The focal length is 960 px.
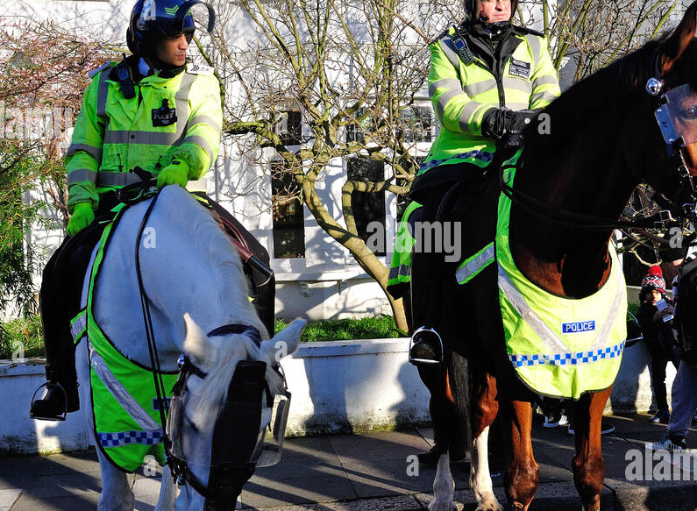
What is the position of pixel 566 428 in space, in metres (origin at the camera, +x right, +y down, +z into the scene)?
(2.01, 1.59, 8.71)

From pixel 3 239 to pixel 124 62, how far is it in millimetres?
4916

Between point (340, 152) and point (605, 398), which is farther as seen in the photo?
point (340, 152)

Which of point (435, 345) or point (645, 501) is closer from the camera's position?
point (435, 345)

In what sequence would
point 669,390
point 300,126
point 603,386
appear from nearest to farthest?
point 603,386 < point 669,390 < point 300,126

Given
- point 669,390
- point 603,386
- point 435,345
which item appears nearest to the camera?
point 603,386

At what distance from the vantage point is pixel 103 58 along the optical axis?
36.0 feet

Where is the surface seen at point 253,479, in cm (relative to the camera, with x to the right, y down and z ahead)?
(-70, 166, 718)

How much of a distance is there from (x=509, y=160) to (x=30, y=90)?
648cm

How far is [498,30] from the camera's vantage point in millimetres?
5516

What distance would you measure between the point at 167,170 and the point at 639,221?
7.14ft

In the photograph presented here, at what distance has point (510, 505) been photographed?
189 inches

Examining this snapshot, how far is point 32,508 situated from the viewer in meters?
6.75

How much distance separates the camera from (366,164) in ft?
45.2

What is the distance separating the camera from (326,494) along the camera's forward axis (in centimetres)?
675

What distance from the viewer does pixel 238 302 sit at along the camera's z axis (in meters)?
3.63

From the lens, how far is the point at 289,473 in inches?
292

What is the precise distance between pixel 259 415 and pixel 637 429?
5.96 meters

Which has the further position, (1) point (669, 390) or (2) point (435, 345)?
(1) point (669, 390)

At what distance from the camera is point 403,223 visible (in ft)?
20.3

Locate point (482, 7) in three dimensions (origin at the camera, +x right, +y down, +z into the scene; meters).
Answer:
(0.76, -1.41, 5.47)

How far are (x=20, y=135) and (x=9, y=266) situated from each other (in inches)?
55.7

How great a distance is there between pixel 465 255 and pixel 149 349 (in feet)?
5.59
